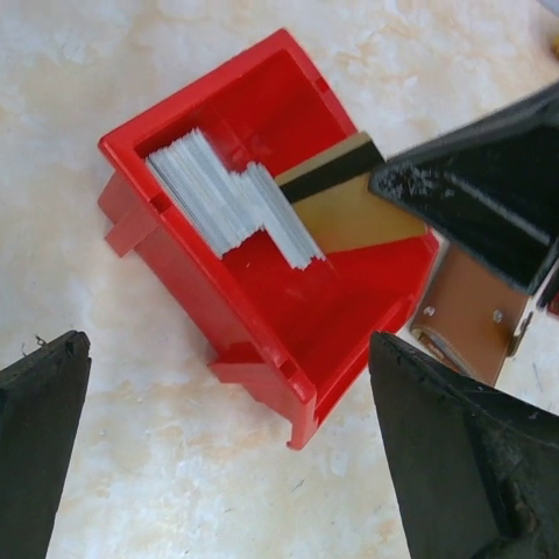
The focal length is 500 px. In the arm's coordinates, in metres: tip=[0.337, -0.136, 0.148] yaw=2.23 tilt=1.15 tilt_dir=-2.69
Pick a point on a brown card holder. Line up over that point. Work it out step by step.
Brown card holder: pixel (471, 311)
Going straight down, the gripper lands at: (123, 370)
Gap right in the image ≈ 0.243 m
Gap up in the image ≈ 0.046 m
Image right, in the arm's axes = (cos(yaw), sin(yaw)) = (cos(2.23), sin(2.23)) = (-0.612, 0.790)
Image up, in the arm's axes = (-sin(yaw), cos(yaw)) = (-0.790, -0.612)
Move = gap right * image right + gap up * image up = 0.243 * (-0.612, 0.790) + 0.046 * (-0.790, -0.612) = (-0.185, 0.164) m
Target = tip + move = (0.337, -0.136) + (-0.185, 0.164) = (0.152, 0.028) m
Length of the move = sqrt((-0.185)^2 + 0.164^2) = 0.247 m
Lined up before the move (within 0.02 m)? 0.247 >= 0.02, so no
